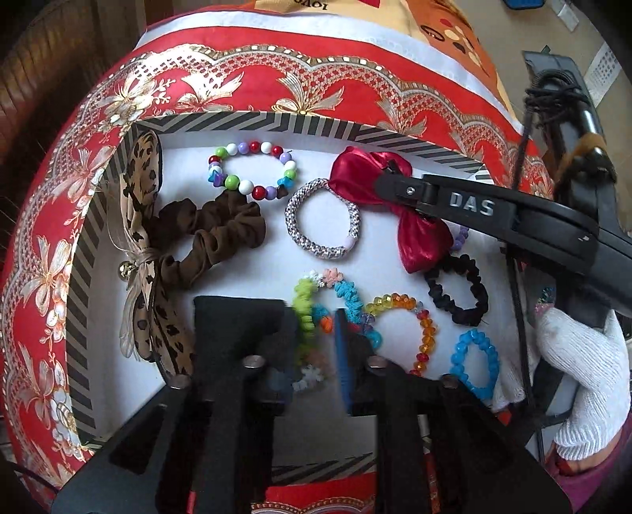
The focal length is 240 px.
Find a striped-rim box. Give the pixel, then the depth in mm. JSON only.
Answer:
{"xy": [277, 123], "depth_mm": 161}

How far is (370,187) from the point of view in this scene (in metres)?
0.17

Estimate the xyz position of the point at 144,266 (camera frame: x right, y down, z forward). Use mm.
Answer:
(-96, 4, 115)

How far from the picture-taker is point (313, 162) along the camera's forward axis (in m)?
0.18

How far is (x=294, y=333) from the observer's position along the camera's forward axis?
0.10 m

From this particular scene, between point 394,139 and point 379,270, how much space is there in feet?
0.36

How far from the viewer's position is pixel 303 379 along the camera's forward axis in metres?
0.13

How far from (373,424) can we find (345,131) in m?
0.21

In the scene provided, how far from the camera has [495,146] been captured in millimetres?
261

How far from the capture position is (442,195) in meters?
0.09

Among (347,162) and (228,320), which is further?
(347,162)

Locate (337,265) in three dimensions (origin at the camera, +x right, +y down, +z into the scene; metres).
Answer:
(0.017, 0.004, 0.161)

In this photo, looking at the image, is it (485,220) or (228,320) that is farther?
(228,320)

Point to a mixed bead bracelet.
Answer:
(253, 169)

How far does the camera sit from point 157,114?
7.07 inches

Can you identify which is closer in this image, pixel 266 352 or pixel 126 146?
pixel 266 352

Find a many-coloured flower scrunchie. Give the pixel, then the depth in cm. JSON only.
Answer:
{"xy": [347, 294], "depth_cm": 14.7}

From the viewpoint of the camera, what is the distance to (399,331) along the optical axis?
15.3 cm

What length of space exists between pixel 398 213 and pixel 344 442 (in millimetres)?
163

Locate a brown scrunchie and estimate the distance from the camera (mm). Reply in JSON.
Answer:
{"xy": [213, 233], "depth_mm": 128}

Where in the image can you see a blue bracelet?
(474, 363)

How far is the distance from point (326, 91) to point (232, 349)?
0.25 metres

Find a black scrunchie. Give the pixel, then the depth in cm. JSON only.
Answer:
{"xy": [458, 289], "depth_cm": 17.5}
